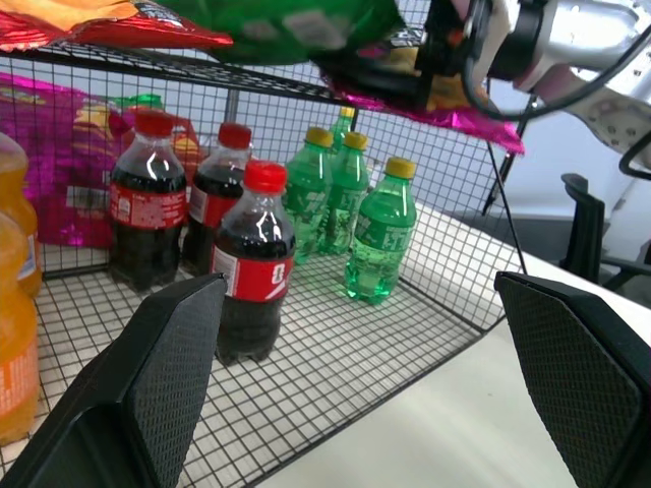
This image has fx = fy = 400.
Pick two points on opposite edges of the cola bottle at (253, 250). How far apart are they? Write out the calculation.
True size ≈ 14.8 cm
Opposite edges: (243, 357), (262, 161)
Apparent size = √((262 - 243)² + (357 - 161)²) = 197 px
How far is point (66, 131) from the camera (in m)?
0.41
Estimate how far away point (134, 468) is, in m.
0.06
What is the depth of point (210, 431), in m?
0.26
